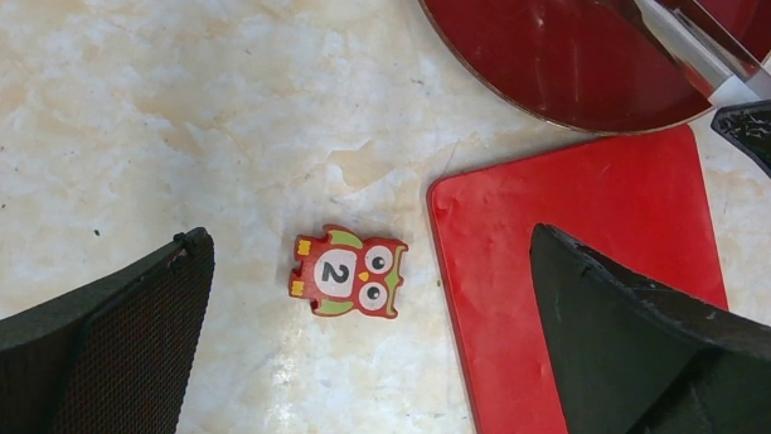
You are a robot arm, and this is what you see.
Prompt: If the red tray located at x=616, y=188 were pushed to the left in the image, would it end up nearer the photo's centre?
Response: Yes

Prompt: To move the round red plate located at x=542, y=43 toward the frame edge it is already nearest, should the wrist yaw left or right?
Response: Left

